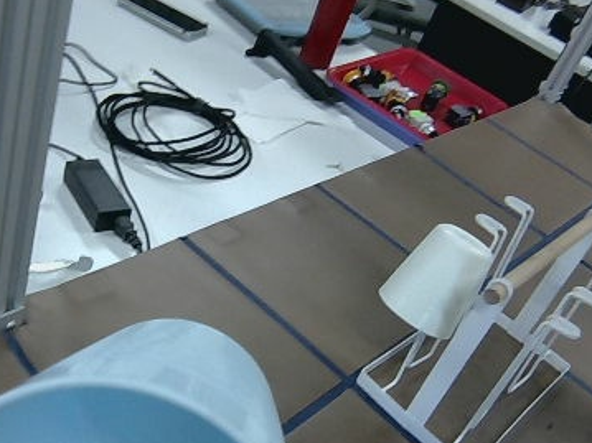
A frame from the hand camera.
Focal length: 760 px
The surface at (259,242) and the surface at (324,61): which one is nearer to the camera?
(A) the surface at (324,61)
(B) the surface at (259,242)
B
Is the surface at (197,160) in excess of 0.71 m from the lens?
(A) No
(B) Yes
B
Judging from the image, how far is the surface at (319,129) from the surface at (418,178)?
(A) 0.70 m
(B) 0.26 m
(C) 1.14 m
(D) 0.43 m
B
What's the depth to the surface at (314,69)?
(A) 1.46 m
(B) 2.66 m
A
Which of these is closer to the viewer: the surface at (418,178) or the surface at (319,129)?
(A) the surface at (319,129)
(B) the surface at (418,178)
B
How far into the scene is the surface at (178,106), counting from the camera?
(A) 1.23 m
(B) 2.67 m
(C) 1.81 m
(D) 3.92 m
A
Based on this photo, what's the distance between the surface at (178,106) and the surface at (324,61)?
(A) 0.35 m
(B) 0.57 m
A
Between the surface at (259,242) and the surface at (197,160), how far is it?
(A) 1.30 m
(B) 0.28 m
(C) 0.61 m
B
